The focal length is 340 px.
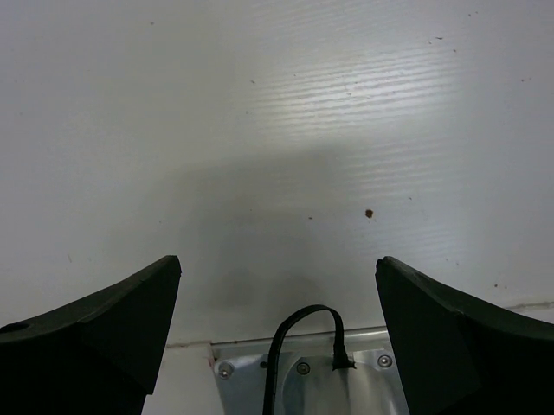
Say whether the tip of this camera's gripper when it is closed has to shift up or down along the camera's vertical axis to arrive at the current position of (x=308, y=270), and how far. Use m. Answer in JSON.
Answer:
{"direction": "down", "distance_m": 0.021}

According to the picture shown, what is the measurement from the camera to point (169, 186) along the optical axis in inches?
9.66

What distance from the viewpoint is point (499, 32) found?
203mm

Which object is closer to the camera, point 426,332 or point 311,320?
point 426,332

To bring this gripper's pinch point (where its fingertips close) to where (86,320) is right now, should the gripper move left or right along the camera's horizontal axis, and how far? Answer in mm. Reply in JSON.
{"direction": "left", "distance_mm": 43}

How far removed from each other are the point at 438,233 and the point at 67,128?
0.899 ft

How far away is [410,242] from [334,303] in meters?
0.070

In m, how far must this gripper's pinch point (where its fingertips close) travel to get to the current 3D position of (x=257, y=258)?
0.103

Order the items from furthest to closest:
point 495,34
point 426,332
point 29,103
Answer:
1. point 29,103
2. point 495,34
3. point 426,332

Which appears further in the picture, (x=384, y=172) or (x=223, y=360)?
(x=223, y=360)

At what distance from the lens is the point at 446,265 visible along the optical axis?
0.235 m

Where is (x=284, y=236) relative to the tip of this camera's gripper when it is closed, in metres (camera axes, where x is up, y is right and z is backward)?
(0.004, 0.004, -0.095)

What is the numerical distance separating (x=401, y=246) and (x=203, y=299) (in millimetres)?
151

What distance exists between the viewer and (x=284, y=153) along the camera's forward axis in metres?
0.232

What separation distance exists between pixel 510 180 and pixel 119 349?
238 millimetres

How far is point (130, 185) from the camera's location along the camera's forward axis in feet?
0.815

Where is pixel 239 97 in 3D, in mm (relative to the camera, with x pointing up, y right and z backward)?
(77, -29, -228)

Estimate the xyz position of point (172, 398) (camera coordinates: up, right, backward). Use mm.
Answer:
(-153, -91, -278)

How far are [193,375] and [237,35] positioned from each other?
0.255m

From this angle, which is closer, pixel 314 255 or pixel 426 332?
pixel 426 332

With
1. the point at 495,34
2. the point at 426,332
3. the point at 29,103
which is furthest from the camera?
the point at 29,103

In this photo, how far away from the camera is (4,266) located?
273 millimetres

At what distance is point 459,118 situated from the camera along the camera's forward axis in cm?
21.6

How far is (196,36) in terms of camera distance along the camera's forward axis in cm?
22.3

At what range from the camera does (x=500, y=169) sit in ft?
0.718

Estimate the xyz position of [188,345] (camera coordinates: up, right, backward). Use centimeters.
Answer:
(-10.7, -7.6, -27.1)

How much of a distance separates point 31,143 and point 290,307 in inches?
8.97
